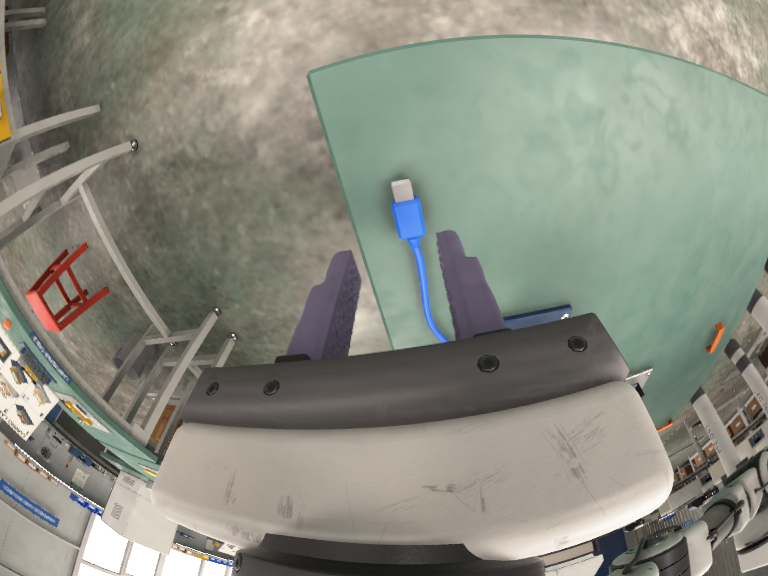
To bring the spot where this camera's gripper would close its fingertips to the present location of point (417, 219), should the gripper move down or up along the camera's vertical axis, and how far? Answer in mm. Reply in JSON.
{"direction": "up", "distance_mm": 27}

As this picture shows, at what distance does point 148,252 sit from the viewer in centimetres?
117.2

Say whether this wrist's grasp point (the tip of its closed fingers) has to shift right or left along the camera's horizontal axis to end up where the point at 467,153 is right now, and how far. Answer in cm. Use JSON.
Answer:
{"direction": "right", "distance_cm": 4.6}

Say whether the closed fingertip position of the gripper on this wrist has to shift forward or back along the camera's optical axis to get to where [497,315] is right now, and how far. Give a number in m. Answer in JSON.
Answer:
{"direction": "back", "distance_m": 0.066}

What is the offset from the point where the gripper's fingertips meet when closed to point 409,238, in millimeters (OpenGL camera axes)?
(10, 17, -40)

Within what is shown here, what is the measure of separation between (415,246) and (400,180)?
0.151 ft

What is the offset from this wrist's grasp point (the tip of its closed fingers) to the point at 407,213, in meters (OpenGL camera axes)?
(0.008, 0.031, -0.029)

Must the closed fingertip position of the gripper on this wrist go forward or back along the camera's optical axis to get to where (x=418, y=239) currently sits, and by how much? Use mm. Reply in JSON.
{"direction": "forward", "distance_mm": 43}

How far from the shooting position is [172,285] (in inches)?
50.58

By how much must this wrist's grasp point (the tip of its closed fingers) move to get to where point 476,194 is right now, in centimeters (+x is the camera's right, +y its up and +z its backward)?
(5.5, 4.6, -3.2)

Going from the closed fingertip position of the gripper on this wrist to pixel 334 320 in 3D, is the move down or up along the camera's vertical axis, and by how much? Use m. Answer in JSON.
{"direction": "down", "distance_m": 0.028}

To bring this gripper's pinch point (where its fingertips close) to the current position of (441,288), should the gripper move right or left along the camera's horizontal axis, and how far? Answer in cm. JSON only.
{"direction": "right", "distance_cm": 3.8}

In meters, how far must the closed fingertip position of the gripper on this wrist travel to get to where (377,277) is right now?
0.075

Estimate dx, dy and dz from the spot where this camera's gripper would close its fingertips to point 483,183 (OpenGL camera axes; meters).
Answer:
(0.059, 0.053, -0.028)

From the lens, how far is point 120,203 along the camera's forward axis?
1012 millimetres

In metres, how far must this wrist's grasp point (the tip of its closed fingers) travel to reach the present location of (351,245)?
0.995

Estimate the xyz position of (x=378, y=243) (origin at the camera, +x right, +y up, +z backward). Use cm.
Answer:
(-0.4, 3.2, -20.9)

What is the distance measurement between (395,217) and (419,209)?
16mm

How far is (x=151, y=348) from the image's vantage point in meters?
1.555

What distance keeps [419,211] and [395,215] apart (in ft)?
0.050
